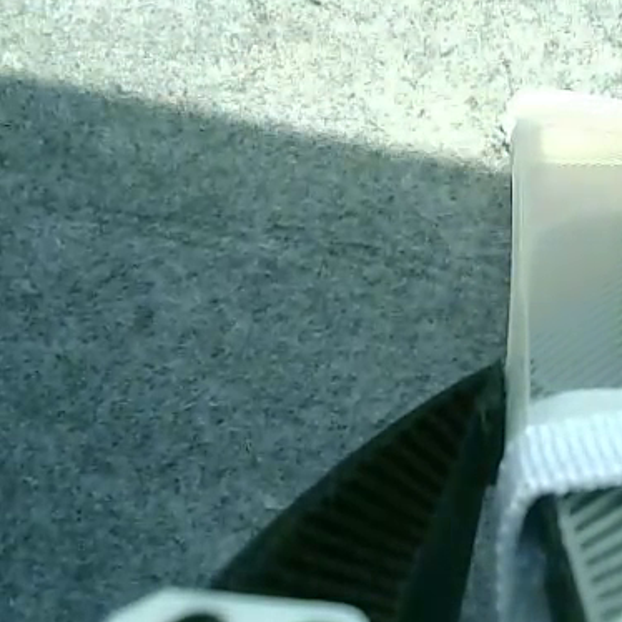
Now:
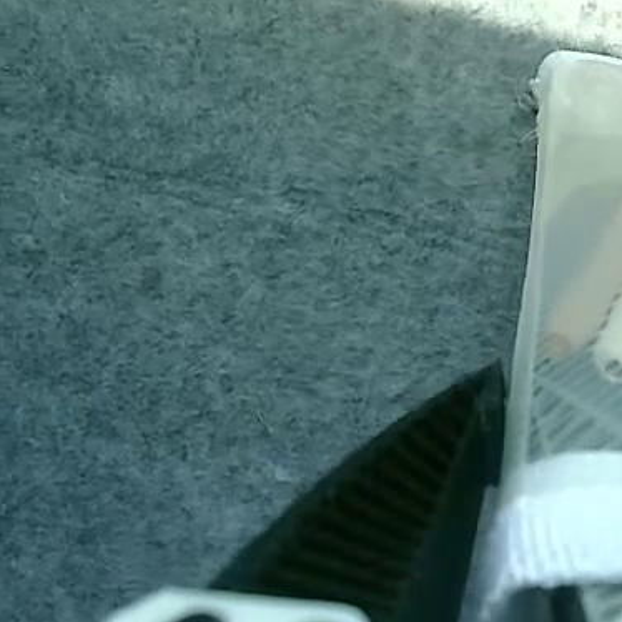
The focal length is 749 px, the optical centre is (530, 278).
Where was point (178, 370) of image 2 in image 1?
[169, 404]
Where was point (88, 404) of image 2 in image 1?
[84, 442]
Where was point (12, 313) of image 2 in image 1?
[10, 356]
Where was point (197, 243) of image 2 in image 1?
[186, 281]
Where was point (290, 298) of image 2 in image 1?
[275, 330]
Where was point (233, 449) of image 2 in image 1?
[224, 480]
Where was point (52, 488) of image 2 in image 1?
[50, 525]
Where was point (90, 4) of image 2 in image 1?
[86, 60]
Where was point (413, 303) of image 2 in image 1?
[393, 331]
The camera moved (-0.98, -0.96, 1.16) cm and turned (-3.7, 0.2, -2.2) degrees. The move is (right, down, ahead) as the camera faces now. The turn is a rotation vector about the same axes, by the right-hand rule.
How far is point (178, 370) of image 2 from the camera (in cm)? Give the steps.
In image 1: (169, 404)
Lens distortion: small
With the camera's turn undone = (169, 404) rotated by (3.7, -0.2, 2.2) degrees = (165, 341)
Parallax in y = 341 - 370 = -29 px
Pixels from centre = 341 - 278 = 63 px
Depth = (focal length * move down - pixels from centre * move ahead) / parallax = (749 * (-0.96) - 63 * 1.16) / (-29) = (-719.04 - 73.08) / (-29) = -792.12 / (-29) = 27.3 cm
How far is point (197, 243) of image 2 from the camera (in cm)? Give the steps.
In image 1: (186, 281)
Lens distortion: small
With the camera's turn undone = (186, 281) rotated by (3.7, -0.2, 2.2) degrees = (183, 219)
Parallax in y = 219 - 243 = -24 px
Pixels from centre = 219 - 278 = -59 px
Depth = (focal length * move down - pixels from centre * move ahead) / parallax = (749 * (-0.96) - (-59) * 1.16) / (-24) = (-719.04 - (-68.44)) / (-24) = -650.6 / (-24) = 27.1 cm
